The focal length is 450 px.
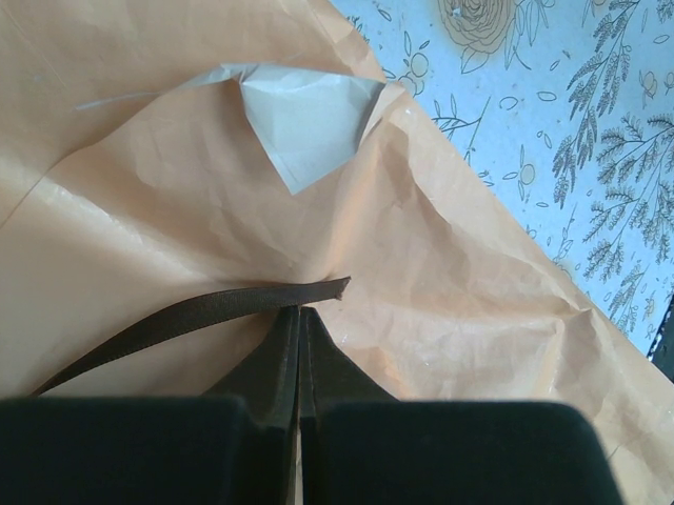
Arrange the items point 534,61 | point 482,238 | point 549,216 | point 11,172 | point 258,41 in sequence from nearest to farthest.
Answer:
point 11,172 → point 258,41 → point 482,238 → point 534,61 → point 549,216

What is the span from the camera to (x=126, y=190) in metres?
0.120

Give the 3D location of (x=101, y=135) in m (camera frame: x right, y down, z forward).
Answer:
(-0.065, -0.032, 0.121)

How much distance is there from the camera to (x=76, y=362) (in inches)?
4.81

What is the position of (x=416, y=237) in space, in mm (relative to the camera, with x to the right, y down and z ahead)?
(27, -5, 160)

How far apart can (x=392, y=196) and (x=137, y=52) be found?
0.289 feet

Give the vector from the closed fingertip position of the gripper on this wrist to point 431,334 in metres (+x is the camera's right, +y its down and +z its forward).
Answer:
(0.047, 0.010, 0.025)

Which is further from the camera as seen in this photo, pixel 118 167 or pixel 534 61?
pixel 534 61

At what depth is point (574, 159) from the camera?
0.729 ft

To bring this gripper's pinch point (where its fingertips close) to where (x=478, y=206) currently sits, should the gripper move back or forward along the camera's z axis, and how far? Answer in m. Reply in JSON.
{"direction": "forward", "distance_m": 0.019}

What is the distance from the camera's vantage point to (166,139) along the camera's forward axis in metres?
0.120

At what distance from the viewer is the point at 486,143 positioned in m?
0.190

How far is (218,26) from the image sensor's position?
12.9 centimetres

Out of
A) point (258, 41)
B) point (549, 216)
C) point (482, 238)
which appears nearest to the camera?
point (258, 41)

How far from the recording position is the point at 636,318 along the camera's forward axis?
278mm

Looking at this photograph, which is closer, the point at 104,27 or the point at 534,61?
the point at 104,27

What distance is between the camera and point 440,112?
0.575 ft

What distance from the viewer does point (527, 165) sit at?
0.675 feet

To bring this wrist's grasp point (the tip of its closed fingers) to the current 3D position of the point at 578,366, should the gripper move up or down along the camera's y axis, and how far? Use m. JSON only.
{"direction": "down", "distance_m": 0.030}

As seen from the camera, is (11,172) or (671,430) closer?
(11,172)

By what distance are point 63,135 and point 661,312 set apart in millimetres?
335

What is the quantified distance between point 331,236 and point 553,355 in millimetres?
120

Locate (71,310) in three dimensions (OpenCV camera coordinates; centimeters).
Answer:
(-7.3, 1.6, 12.0)

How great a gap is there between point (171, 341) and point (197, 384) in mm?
17

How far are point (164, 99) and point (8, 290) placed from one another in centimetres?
6.5

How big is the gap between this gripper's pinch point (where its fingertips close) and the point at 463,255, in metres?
0.062

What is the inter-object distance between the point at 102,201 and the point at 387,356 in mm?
109
